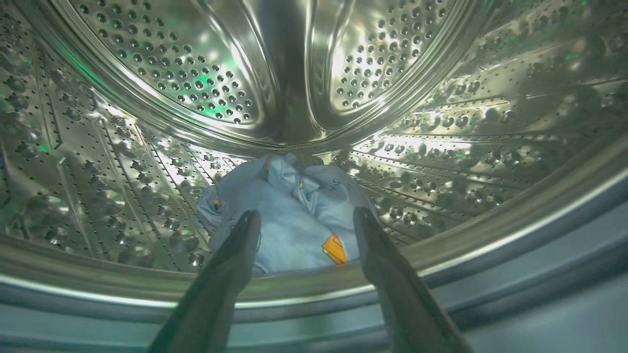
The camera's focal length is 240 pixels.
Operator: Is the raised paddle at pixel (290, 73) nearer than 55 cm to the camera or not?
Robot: yes
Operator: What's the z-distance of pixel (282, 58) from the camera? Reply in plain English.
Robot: Maybe 29.4 cm.
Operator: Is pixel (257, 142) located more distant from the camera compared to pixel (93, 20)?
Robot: yes
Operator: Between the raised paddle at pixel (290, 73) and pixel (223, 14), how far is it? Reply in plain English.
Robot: It comes to 9.5 cm.
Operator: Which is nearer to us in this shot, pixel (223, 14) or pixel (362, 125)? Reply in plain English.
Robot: That's pixel (223, 14).
